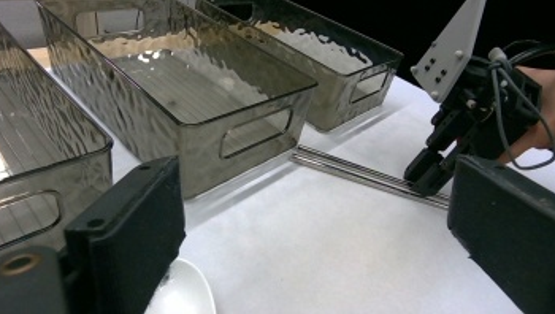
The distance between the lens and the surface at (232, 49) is 15.6 inches.
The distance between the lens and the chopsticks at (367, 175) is 14.0 inches.
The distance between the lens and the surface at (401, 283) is 10.3 inches.
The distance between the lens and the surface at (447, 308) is 9.9 inches.
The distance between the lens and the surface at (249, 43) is 14.7 inches.
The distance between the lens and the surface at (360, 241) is 11.3 inches.
